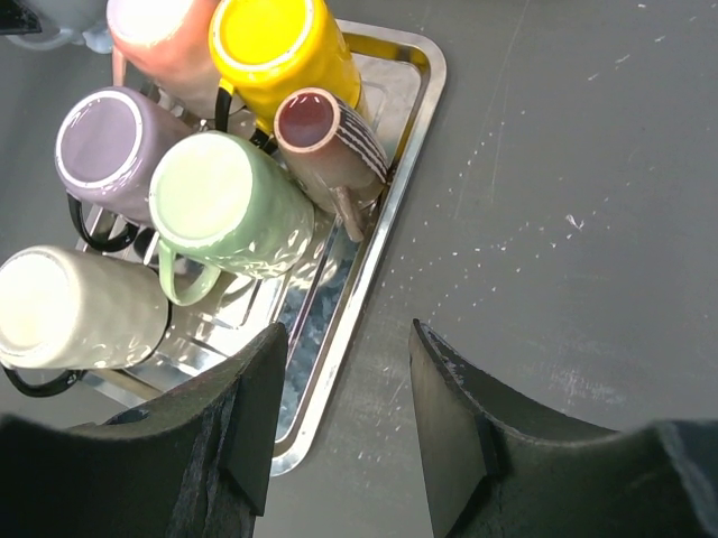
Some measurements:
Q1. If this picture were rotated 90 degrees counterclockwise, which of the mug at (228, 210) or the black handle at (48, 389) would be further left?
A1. the mug

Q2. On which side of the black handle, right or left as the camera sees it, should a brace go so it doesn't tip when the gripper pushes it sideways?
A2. left

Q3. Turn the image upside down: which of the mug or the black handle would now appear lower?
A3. the mug

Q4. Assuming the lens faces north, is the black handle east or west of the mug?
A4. west

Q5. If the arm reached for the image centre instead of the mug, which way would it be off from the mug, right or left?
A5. right

